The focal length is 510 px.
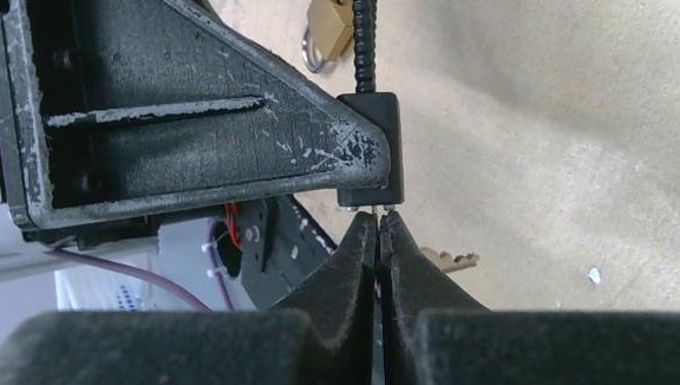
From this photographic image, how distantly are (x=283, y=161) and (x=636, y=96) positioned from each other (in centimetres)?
11.1

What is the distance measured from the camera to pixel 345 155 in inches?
5.08

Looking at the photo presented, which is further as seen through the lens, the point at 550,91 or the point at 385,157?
the point at 550,91

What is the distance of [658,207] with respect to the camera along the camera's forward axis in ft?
0.499

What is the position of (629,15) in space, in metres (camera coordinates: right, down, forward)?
(0.090, -0.055, 0.149)

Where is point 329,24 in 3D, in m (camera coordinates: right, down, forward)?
(-0.005, -0.092, 0.278)

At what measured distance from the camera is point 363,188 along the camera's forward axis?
13.5cm

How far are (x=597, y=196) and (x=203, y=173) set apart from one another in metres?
0.128

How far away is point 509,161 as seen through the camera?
0.659 feet

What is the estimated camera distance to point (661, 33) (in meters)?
0.142

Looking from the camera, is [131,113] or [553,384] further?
[131,113]

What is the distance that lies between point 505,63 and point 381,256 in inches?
4.69

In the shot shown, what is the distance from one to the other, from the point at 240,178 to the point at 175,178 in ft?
0.054

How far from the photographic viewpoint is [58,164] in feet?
0.404

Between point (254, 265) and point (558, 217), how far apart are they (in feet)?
1.006

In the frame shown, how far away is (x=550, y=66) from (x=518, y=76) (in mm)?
15

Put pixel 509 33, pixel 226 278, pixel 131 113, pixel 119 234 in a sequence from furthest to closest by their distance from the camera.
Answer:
pixel 226 278, pixel 119 234, pixel 509 33, pixel 131 113

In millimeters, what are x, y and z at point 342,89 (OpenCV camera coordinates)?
(2, -60, 299)

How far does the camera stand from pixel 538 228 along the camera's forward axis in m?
0.193

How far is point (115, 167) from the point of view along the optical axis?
134mm

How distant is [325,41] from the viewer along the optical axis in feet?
0.937

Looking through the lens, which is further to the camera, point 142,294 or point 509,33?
point 142,294

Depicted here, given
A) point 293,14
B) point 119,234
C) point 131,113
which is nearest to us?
point 131,113
